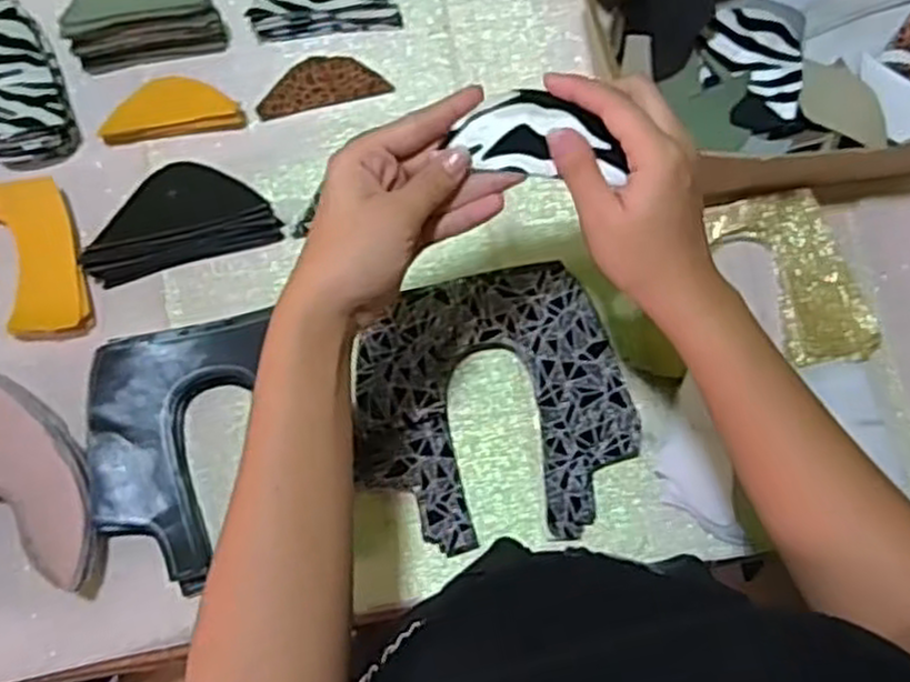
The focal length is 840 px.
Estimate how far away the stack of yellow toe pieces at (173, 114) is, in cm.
66.4
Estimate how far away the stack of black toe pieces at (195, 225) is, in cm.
63.5
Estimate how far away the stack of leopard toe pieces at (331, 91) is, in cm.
67.9
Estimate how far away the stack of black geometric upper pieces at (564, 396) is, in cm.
59.7
